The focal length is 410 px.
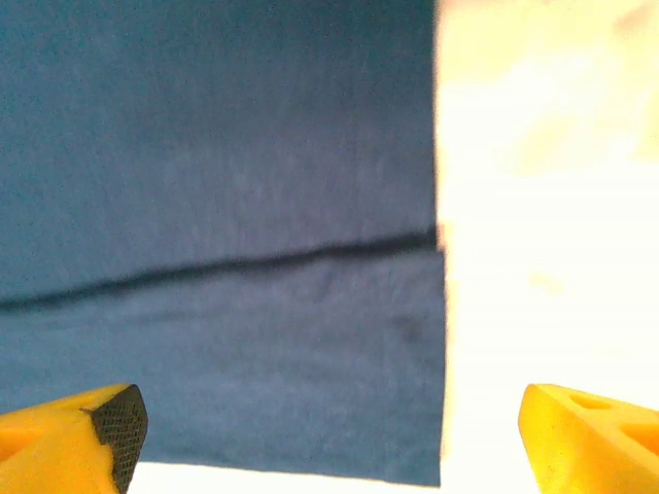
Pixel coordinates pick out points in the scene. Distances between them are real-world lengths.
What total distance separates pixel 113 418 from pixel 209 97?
102 millimetres

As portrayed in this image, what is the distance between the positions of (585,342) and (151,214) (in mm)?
178

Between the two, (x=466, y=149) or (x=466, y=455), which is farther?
(x=466, y=455)

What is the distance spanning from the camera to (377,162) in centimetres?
13.9

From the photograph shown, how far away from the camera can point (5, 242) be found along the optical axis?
0.17 m

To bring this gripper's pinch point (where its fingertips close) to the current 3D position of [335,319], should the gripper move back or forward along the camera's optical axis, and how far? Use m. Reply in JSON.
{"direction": "forward", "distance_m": 0.075}

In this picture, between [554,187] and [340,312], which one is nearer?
[554,187]

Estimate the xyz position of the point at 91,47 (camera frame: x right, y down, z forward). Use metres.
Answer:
(-0.079, -0.068, 0.133)

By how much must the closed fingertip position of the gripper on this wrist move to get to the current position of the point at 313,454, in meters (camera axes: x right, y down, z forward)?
(-0.009, 0.068, 0.111)

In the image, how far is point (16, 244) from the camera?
17.0cm

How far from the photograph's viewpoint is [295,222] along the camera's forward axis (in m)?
0.15

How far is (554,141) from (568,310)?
0.214 feet

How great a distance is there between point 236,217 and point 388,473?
15.0 centimetres

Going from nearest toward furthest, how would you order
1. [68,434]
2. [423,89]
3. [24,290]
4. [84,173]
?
[68,434]
[423,89]
[84,173]
[24,290]

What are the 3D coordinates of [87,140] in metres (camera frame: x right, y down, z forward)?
(-0.089, -0.041, 0.148)

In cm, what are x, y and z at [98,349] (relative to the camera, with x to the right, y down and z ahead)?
(-11.1, 4.7, 19.2)

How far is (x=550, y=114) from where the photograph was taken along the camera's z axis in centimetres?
12.6

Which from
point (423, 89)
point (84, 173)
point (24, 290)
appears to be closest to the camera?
point (423, 89)

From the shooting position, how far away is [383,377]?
17.8 cm

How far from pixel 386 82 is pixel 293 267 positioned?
0.07 meters

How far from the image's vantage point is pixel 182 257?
0.540ft

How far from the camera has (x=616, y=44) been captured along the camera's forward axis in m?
0.12

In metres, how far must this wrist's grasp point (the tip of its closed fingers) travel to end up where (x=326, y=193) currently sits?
0.08

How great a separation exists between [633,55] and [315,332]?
143 mm

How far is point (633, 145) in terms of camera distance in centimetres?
12.6

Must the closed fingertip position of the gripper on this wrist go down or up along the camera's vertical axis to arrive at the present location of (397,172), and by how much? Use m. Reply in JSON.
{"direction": "up", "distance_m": 0.063}

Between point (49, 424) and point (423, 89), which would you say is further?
point (423, 89)
